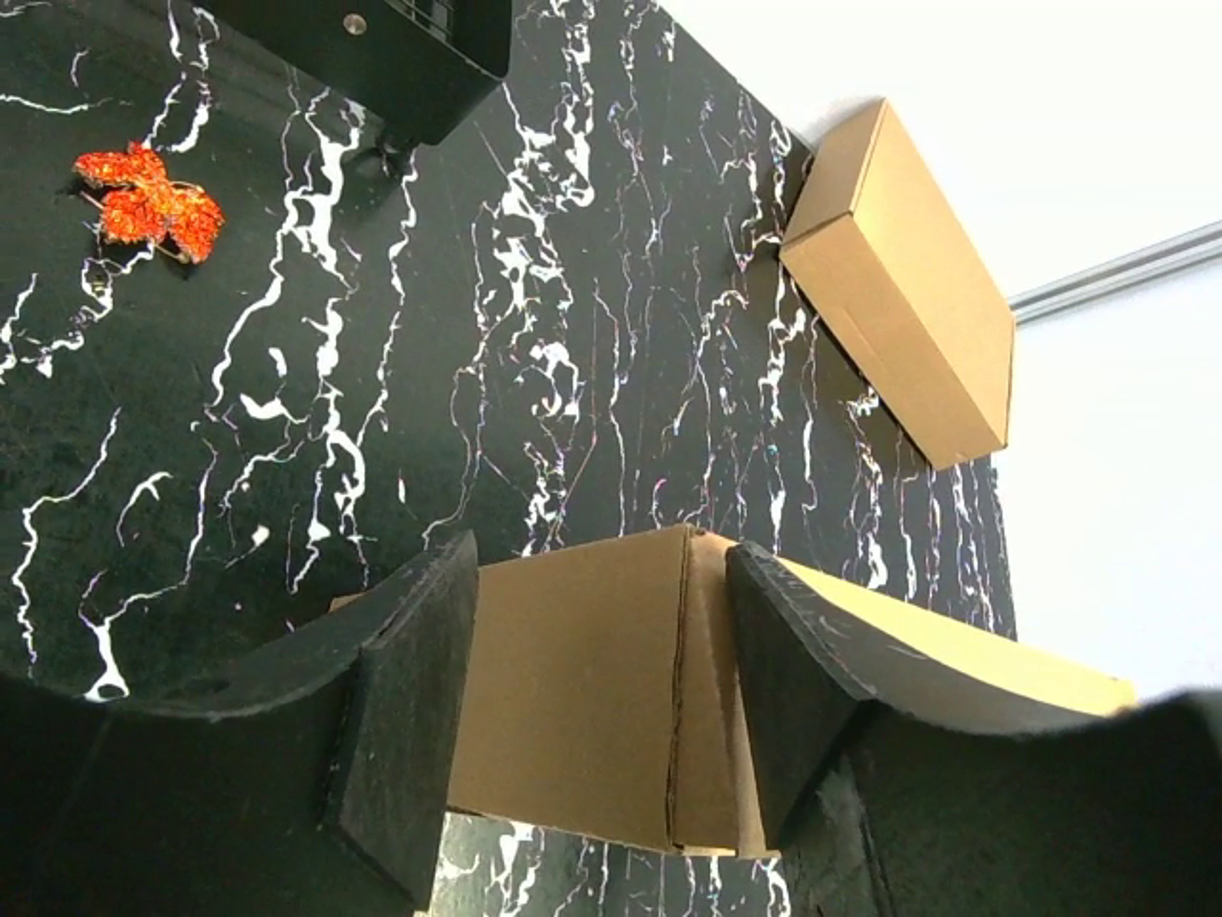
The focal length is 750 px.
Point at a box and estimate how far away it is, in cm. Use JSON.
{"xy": [888, 268], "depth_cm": 54.5}
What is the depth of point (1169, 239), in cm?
76.2
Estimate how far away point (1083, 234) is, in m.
0.77
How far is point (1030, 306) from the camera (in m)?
0.86
